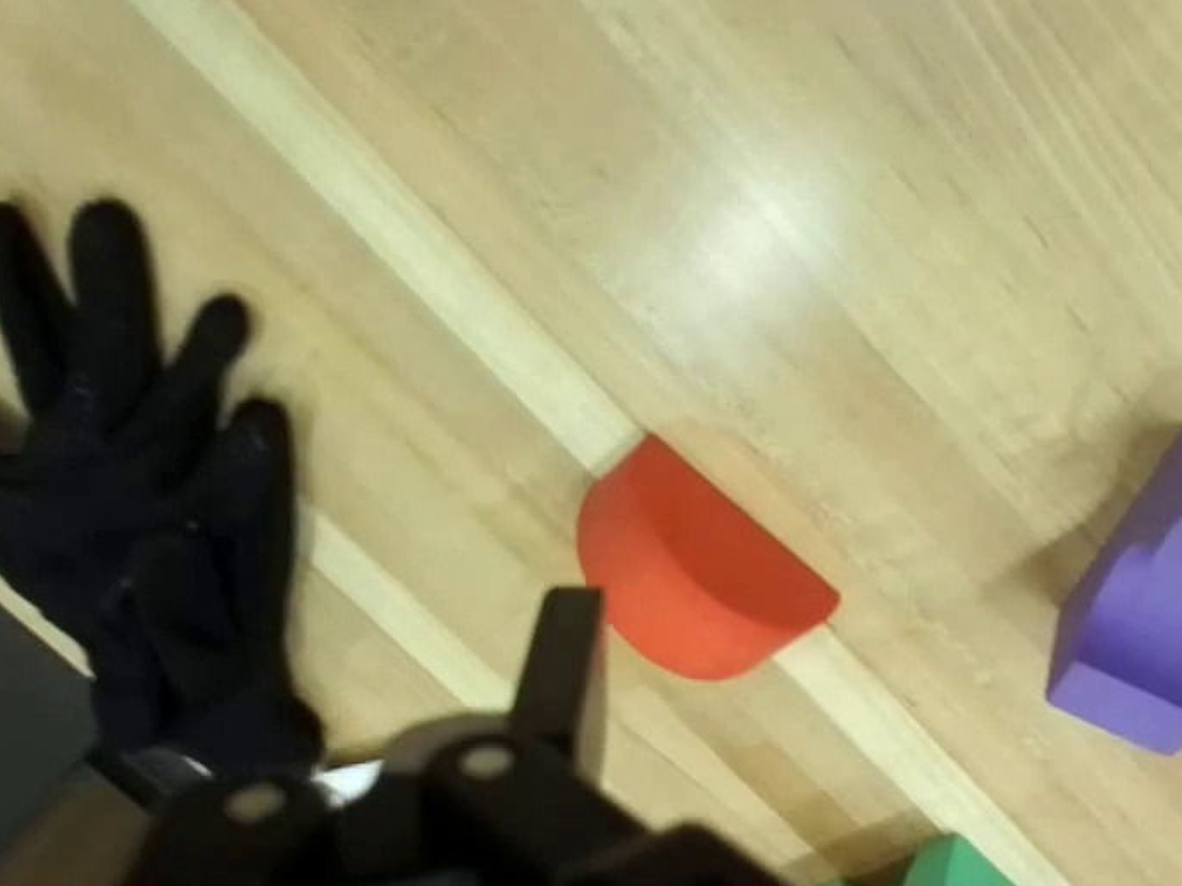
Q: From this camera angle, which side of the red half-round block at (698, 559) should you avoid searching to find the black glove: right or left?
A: Right.
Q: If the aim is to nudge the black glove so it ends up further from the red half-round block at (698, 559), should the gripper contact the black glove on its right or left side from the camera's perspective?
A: Right.
